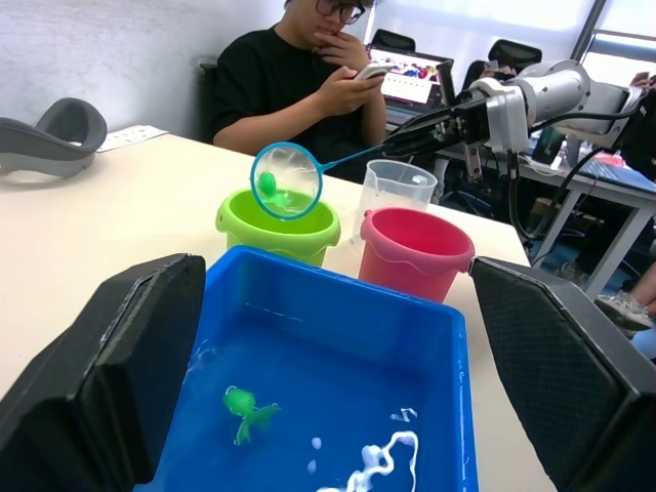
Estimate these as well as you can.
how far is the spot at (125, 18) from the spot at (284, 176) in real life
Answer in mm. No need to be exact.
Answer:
648 mm
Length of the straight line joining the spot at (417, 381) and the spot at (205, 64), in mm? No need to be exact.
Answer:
1064 mm
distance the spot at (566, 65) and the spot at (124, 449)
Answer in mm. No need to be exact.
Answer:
486 mm
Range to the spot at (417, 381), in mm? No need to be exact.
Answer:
325 mm
